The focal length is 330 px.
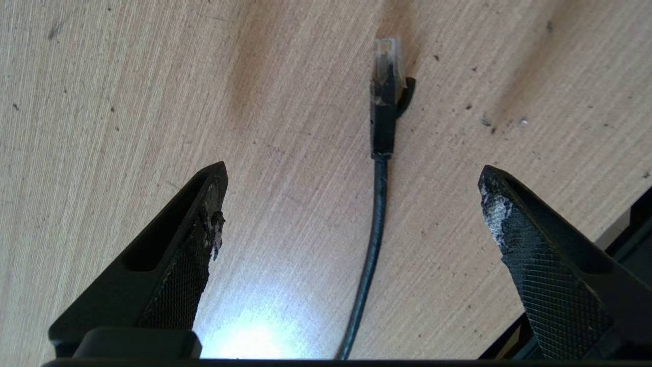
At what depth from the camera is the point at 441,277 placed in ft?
0.527

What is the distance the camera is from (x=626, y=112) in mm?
123

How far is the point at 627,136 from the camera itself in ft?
0.417

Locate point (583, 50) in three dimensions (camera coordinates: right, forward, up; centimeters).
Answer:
(9.0, 11.4, 4.8)

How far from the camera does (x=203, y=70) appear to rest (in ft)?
0.397

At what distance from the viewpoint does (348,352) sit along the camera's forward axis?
0.597 feet

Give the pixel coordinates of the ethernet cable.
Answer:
(374, 224)

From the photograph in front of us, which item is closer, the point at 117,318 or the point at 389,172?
the point at 117,318

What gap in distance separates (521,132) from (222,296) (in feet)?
0.509

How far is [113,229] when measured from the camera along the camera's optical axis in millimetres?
153

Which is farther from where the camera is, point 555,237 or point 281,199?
point 281,199

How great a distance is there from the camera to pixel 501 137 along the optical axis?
129 mm

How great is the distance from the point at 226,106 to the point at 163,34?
0.103 feet

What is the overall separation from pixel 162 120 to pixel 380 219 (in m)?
0.097

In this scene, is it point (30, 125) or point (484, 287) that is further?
point (484, 287)

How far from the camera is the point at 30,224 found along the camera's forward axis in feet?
0.502

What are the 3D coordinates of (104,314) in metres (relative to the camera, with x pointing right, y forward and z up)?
(-0.041, 0.062, -0.023)

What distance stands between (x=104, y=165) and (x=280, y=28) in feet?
0.301
